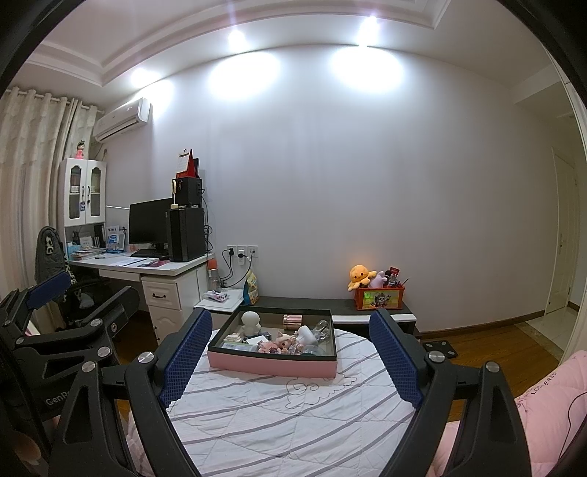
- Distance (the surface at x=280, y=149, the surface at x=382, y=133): 76 cm
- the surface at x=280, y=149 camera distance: 149 cm
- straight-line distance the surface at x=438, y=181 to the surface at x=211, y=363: 176 cm
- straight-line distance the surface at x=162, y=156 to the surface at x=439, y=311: 269 cm
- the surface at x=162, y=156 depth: 163 cm
